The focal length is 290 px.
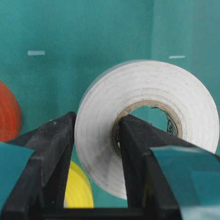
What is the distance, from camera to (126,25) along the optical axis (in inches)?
8.47

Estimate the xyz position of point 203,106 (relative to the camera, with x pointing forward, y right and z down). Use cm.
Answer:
(15.1, 4.7, -0.2)

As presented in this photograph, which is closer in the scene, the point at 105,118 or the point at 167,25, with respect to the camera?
the point at 105,118

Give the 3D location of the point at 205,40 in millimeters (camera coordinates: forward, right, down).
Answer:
(226, 73, -53)

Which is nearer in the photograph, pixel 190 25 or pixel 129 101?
pixel 129 101

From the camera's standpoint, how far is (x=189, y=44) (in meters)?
0.225

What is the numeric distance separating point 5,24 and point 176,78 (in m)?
0.131

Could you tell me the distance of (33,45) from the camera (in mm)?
209

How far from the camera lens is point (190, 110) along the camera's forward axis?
0.150 metres

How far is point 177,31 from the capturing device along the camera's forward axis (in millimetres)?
221

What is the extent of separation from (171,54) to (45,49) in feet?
0.310

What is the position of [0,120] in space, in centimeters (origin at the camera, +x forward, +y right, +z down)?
(19.7, -7.5, 0.7)

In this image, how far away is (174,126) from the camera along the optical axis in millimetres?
154

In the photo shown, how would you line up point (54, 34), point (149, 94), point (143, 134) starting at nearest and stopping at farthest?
point (143, 134) → point (149, 94) → point (54, 34)

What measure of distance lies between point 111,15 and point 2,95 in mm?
97

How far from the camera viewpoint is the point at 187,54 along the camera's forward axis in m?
0.225

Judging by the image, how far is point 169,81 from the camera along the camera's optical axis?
0.146 m

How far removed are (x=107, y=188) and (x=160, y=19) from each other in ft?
0.429

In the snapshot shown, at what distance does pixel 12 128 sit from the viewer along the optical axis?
19.9 cm

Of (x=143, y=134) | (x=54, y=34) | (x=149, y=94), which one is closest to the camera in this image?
(x=143, y=134)

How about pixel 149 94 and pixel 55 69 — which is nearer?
pixel 149 94

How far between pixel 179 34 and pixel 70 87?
91 mm

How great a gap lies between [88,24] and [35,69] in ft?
0.167
